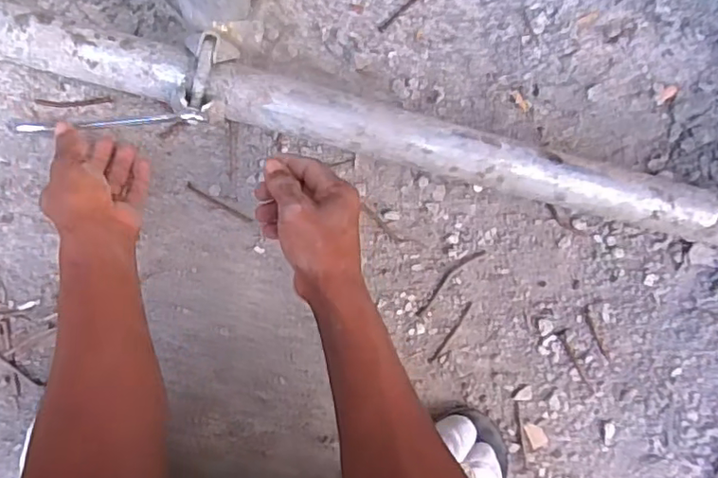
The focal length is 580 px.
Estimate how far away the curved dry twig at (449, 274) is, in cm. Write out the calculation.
Edges: (414, 315), (481, 250)
Physical size: about 9.8 cm
Size in the image = sqrt((481 - 414)^2 + (315 - 250)^2) = 93 px
Depth = focal length * physical size / size in the image = 580 * 9.8 / 93 = 61.1 cm
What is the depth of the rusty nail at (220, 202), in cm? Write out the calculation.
Edges: (186, 186), (254, 222)
Physical size: about 7.8 cm
Size in the image = sqrt((254 - 186)^2 + (222 - 186)^2) = 77 px
Depth = focal length * physical size / size in the image = 580 * 7.8 / 77 = 58.8 cm
